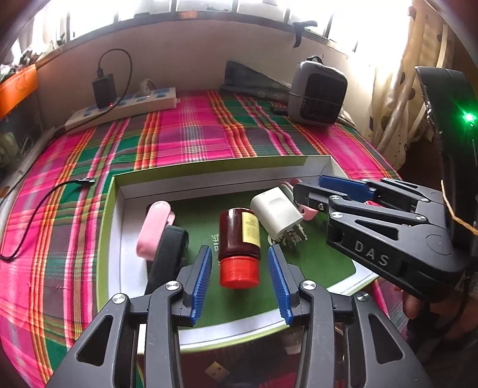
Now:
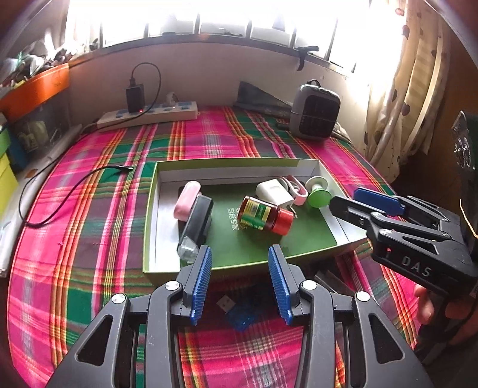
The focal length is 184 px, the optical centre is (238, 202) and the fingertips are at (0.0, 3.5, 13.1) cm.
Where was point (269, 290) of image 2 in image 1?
[269, 350]
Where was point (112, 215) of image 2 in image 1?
[73, 249]
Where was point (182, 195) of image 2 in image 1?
[146, 222]
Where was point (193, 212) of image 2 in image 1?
[161, 249]
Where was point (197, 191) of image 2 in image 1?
[166, 215]
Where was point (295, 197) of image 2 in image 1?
[303, 211]
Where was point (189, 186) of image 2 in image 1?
[156, 209]
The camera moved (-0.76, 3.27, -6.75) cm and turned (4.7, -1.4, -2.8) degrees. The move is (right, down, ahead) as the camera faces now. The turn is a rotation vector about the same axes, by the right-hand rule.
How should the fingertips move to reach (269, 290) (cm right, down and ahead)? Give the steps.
Same point in image 1: (269, 350)
Lens distortion: too large to triangulate
Depth ≈ 15.9 cm
Right of the camera ≈ 3.0 cm
Down from the camera ≈ 8.4 cm
Offset = (right, down, depth) − fingertips = (3.0, 8.4, 15.9) − (0.0, 3.5, 13.1) = (3.0, 4.9, 2.8) cm
Between the fingers? no
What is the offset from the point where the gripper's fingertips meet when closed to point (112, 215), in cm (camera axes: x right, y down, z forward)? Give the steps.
Same point in image 1: (73, 249)
Lens distortion: too large to triangulate
Depth ≈ 19.2 cm
Right of the camera ≈ -15.8 cm
Down from the camera ≈ 1.6 cm
Offset = (right, down, depth) − fingertips = (-15.8, 1.6, 19.2) − (0.0, 3.5, 13.1) = (-15.8, -1.9, 6.1) cm
Between the fingers? no
